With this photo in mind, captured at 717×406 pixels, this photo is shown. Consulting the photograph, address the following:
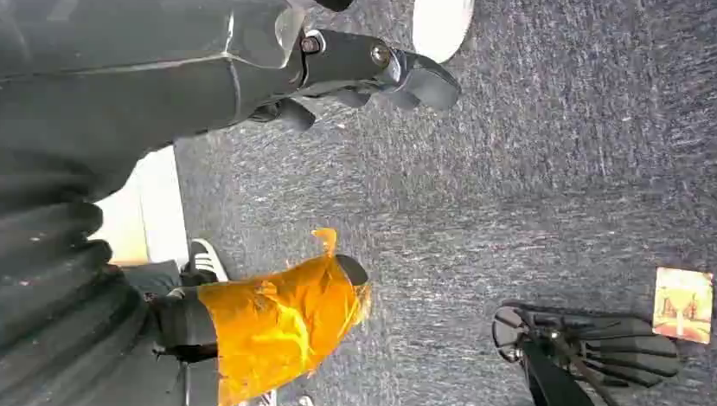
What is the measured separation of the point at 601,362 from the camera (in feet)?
1.687

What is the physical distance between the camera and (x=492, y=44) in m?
0.589

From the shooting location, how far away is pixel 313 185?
88.0 centimetres

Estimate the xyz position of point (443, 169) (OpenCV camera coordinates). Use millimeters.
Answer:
(153, -61, 666)

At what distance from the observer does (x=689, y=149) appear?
450 mm

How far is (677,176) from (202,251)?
121.4cm

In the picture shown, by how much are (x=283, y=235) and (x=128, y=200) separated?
620mm

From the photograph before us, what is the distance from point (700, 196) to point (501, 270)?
0.279 metres

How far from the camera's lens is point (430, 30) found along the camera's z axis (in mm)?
644

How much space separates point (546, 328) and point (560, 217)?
0.170 meters

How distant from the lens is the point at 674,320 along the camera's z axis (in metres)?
0.466

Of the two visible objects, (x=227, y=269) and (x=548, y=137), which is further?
(x=227, y=269)

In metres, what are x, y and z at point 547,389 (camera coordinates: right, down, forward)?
(0.204, 0.201, 0.390)

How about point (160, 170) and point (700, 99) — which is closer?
point (700, 99)

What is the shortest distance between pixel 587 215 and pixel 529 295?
156 mm

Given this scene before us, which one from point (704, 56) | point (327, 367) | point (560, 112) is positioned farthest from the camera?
point (327, 367)

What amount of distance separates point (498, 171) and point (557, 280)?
0.192 m

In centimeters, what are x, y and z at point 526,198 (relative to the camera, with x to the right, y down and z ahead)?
(26.6, -0.7, 58.0)

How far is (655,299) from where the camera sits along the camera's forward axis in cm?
48.2

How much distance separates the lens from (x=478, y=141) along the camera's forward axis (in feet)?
2.036

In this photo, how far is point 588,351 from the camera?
0.522 metres

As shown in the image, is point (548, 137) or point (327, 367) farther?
point (327, 367)

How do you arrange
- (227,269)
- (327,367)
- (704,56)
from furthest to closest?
(227,269) > (327,367) > (704,56)
